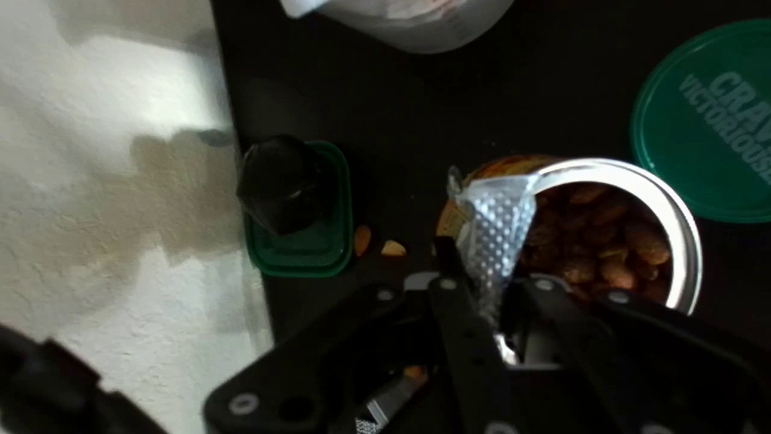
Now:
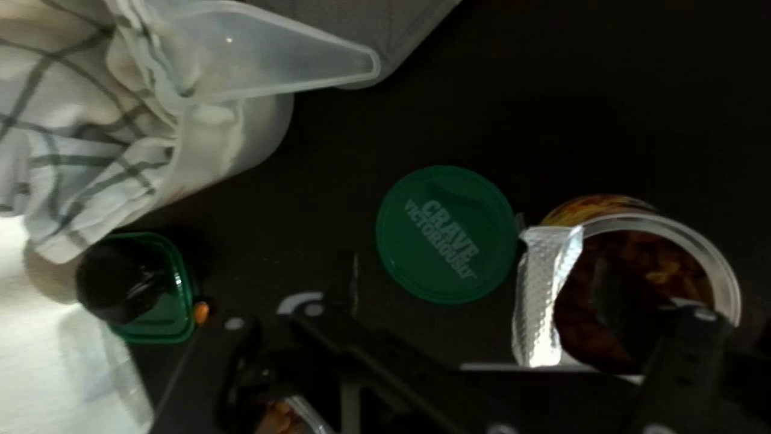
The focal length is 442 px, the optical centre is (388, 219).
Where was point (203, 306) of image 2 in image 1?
[366, 231]
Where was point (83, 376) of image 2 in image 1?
[219, 301]
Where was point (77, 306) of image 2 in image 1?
[224, 222]
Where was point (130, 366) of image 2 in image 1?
[263, 307]
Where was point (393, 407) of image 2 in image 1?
on the gripper
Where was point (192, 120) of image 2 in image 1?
out of view
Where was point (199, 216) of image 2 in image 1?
[376, 125]
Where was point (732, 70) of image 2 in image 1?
out of view
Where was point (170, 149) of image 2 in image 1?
out of view
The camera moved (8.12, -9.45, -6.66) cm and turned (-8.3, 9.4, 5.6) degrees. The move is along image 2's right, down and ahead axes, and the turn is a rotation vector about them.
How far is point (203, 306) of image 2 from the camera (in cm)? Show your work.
Match in image 1: (366, 231)
Lens distortion: small
Corrected for the turn = (366, 231) rotated by (8.3, -9.4, -5.6) degrees = (290, 172)
Shift in y = 172 − 306 = -134 px
Pixels from centre = 172 − 219 = -47 px
Depth = (focal length × move down − pixels from centre × move ahead) ÷ shift = (442 × (-9.45) − (-47) × (-6.66)) ÷ (-134) = (-4176.9 − 313.02) ÷ (-134) = -4489.92 ÷ (-134) = 33.5 cm
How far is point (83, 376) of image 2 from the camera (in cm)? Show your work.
Match in image 1: (219, 301)
Lens distortion: small
Corrected for the turn = (219, 301) rotated by (8.3, -9.4, -5.6) degrees = (140, 261)
Shift in y = 261 − 376 = -115 px
Pixels from centre = 261 − 219 = 42 px
Depth = (focal length × move down − pixels from centre × move ahead) ÷ shift = (442 × (-9.45) − 42 × (-6.66)) ÷ (-115) = (-4176.9 − (-279.72)) ÷ (-115) = -3897.18 ÷ (-115) = 33.9 cm
